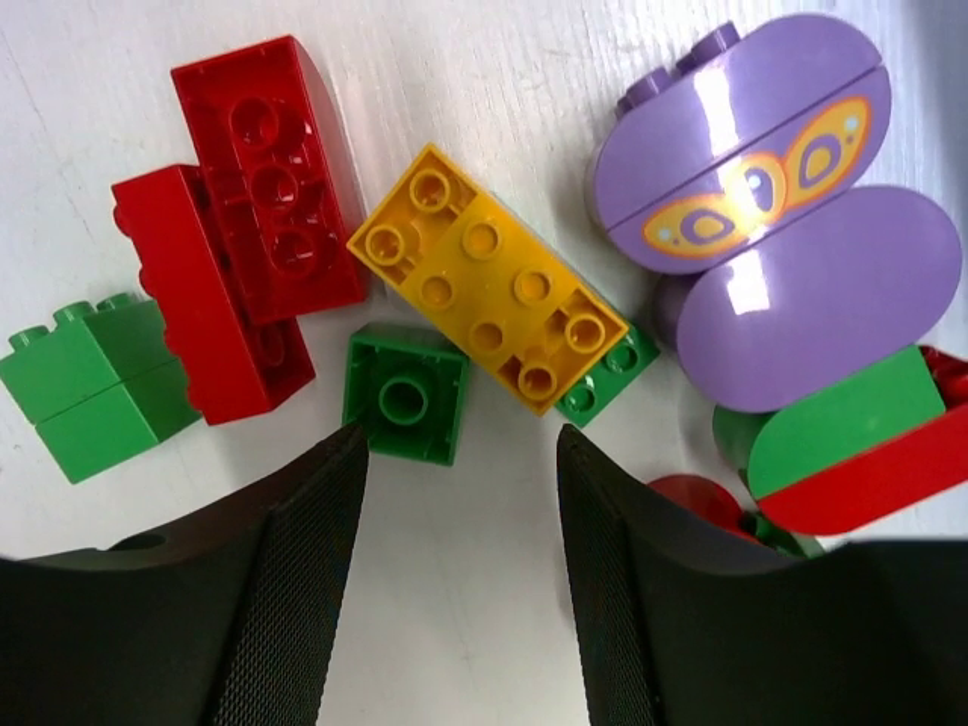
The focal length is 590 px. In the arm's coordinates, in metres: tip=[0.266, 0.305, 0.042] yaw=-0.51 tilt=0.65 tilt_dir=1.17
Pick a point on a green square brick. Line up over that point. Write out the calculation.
Green square brick: pixel (404, 392)
Spot straight below the gripper: (464, 424)
Gap right in the image ≈ -0.017 m
Gap up in the image ≈ 0.008 m
Image right, in the arm's axes = (cos(yaw), sin(yaw)) = (cos(-0.51), sin(-0.51)) = (0.873, -0.488)
Image up, in the arm's axes = (-sin(yaw), cos(yaw)) = (0.488, 0.873)
Move = gap right × image right + gap up × image up = -0.017 × (0.873, -0.488) + 0.008 × (0.488, 0.873) = (-0.011, 0.015) m
Goal = tip + move = (0.266, 0.305) + (-0.011, 0.015) = (0.255, 0.320) m
Length of the move = √((-0.011)² + 0.015²) = 0.019 m
Already lined up (within 0.02 m)? 0.019 < 0.02, so yes
